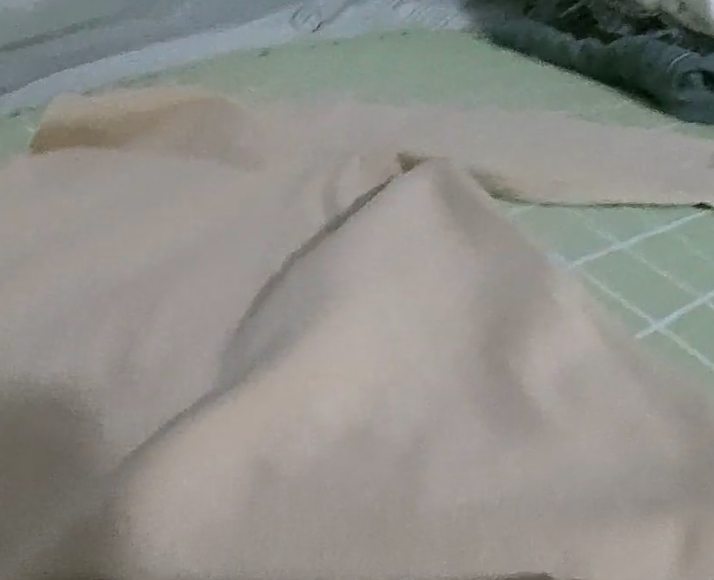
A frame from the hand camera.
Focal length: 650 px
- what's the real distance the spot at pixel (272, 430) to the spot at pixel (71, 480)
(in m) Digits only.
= 0.061
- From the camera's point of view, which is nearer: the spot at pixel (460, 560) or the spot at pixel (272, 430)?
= spot at pixel (460, 560)
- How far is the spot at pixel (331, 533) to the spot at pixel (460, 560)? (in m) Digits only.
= 0.033
